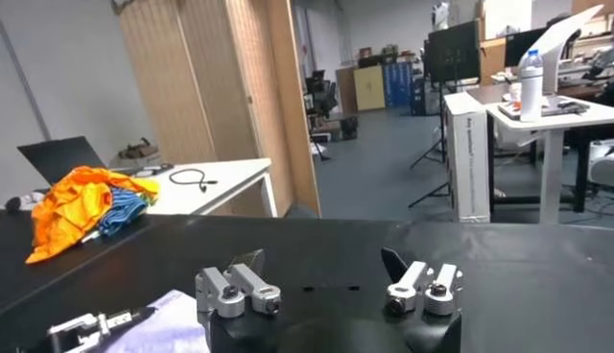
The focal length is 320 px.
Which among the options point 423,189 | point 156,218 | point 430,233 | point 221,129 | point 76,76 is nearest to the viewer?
point 430,233

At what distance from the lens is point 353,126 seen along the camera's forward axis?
5.131 meters

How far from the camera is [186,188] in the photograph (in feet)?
3.941

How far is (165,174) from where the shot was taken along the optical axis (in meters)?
1.493

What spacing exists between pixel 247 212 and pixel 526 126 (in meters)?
1.851

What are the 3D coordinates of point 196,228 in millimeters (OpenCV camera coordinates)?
(-289, 123, 805)

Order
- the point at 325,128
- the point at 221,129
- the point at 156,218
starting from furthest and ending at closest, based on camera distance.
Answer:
the point at 325,128 > the point at 221,129 > the point at 156,218

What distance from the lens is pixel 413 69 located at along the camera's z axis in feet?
22.023

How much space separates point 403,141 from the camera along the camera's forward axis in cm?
437.2

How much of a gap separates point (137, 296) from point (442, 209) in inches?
84.75

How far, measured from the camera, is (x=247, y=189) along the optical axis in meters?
2.341

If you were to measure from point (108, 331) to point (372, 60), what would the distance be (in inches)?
283.86

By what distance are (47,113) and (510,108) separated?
12.785ft

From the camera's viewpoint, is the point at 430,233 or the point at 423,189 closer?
the point at 430,233

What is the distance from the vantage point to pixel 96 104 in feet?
11.558

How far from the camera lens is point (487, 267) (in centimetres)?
47.3

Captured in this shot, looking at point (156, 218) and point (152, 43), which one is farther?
point (152, 43)

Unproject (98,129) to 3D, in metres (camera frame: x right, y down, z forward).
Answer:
(-2.367, -0.573, 3.526)

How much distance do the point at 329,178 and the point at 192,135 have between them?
61.13 inches

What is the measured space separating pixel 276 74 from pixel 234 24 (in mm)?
534

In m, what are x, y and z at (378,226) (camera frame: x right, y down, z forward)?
(0.140, 0.095, 0.649)

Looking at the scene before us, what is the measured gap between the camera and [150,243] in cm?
77.5

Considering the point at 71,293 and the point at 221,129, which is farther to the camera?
the point at 221,129
